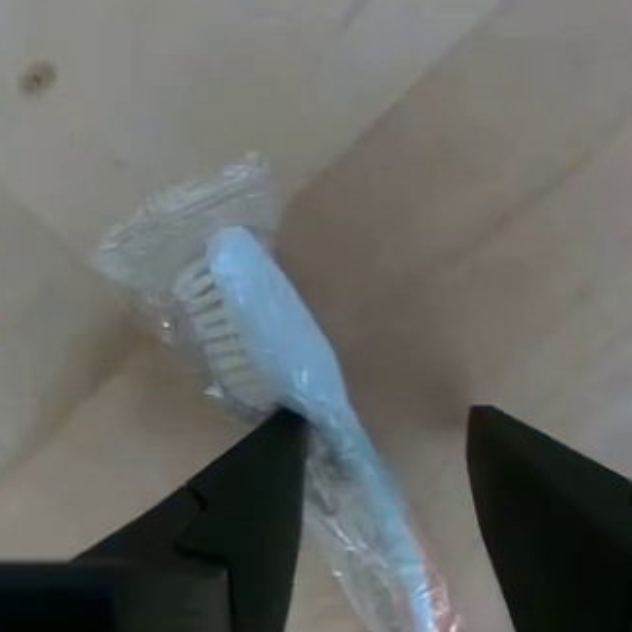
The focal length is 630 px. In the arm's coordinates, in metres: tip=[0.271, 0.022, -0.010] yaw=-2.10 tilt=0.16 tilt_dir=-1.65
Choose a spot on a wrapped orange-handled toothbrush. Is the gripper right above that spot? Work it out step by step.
Wrapped orange-handled toothbrush: pixel (277, 341)
Going straight down, the gripper lands at: (380, 427)
Offset right in the image ≈ -0.018 m
Offset up in the image ≈ 0.019 m
Image right, in the arm's axes = (cos(yaw), sin(yaw)) = (cos(-2.10), sin(-2.10)) = (-0.505, -0.863)
Image up, in the arm's axes = (-sin(yaw), cos(yaw)) = (0.863, -0.505)
Move = offset right * image right + offset up * image up = -0.018 * (-0.505, -0.863) + 0.019 * (0.863, -0.505) = (0.025, 0.006) m
Goal = tip + move = (0.271, 0.022) + (0.025, 0.006) = (0.296, 0.028) m
Distance to move = sqrt(0.025^2 + 0.006^2) = 0.026 m
Lined up (within 0.02 m)? 0.026 >= 0.02, so no
